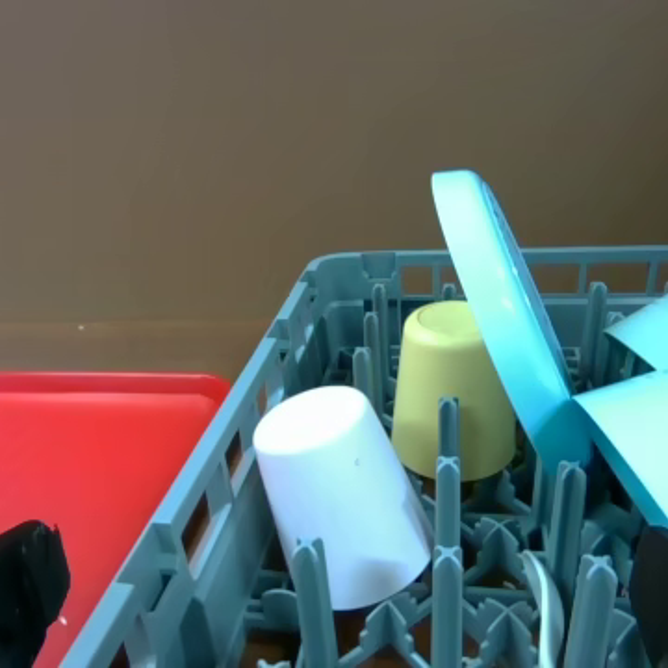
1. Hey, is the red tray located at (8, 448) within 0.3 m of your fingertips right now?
no
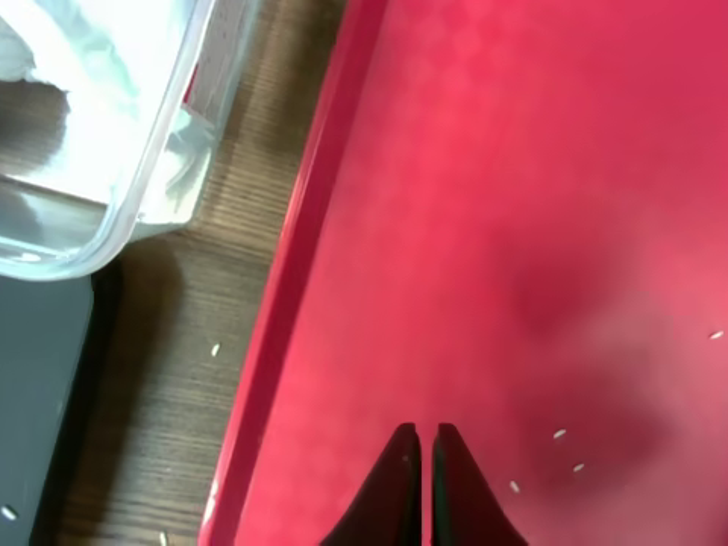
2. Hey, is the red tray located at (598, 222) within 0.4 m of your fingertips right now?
yes
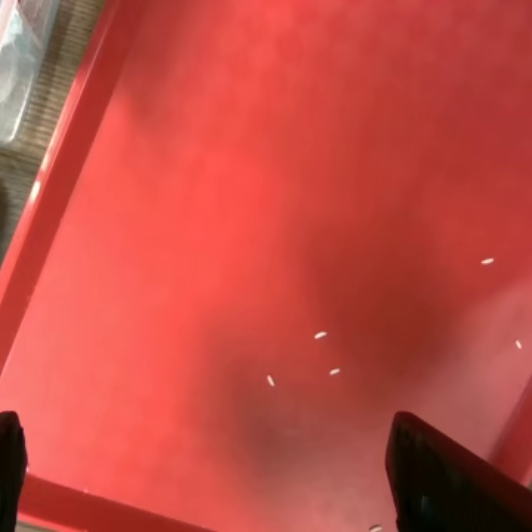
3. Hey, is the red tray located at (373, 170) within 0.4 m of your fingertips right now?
yes
